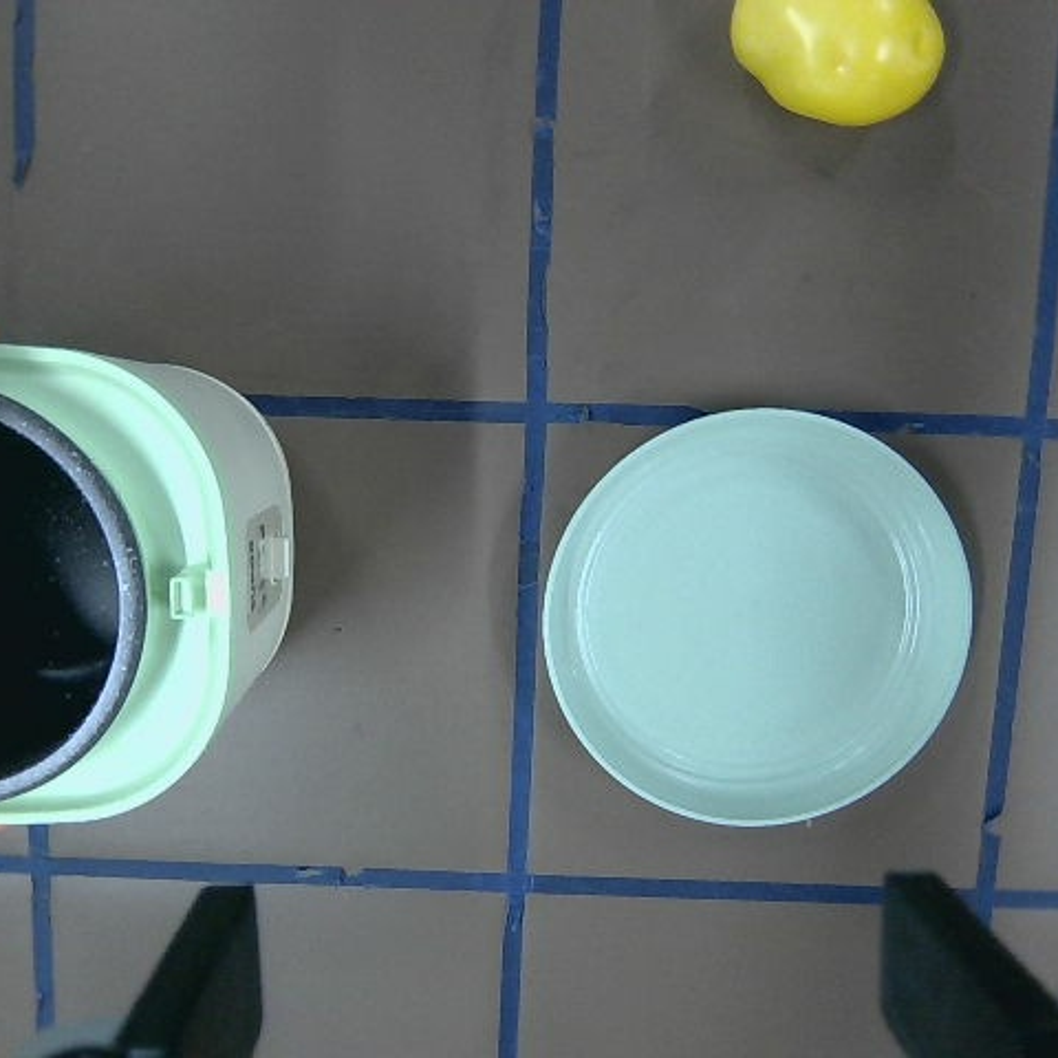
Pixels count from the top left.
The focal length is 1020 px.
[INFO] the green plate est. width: 20.2 cm.
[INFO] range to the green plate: 49.4 cm.
